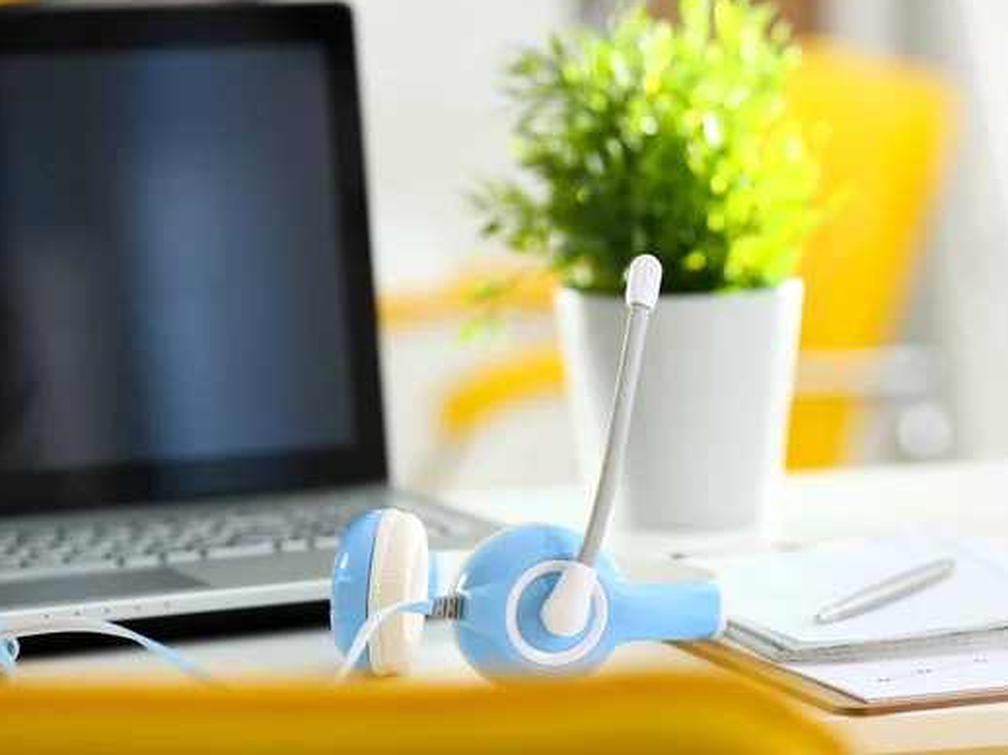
Of the two, the spiral notebook at (898, 623) and the yellow chair at (831, 267), the one nearest the camera is the spiral notebook.
From the look of it, the white cable at (372, 631) is 1.30 meters from the camera.
The picture puts the blue headphone at (518, 575) at a depth of 1.33 meters.
The white pen lies at roughly 1.47 meters from the camera.
For the white pen, the width is 0.01 meters.
Between the blue headphone at (518, 575) and the white pen at (886, 592), the distance is 0.23 meters.
